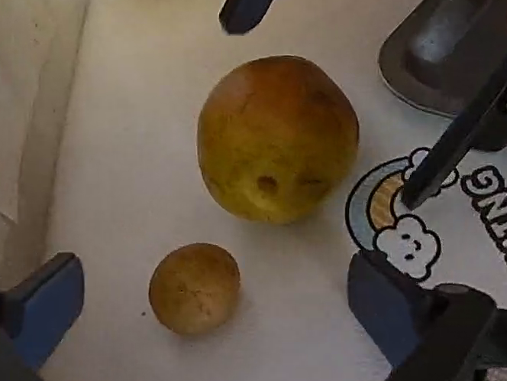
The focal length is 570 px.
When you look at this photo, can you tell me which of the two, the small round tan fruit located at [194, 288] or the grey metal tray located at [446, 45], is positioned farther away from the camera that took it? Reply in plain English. The grey metal tray, by depth.
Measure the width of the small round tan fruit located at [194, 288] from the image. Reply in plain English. The small round tan fruit located at [194, 288]: about 2.7 cm.
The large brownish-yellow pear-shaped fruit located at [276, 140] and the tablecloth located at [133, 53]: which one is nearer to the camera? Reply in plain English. Going with the large brownish-yellow pear-shaped fruit.
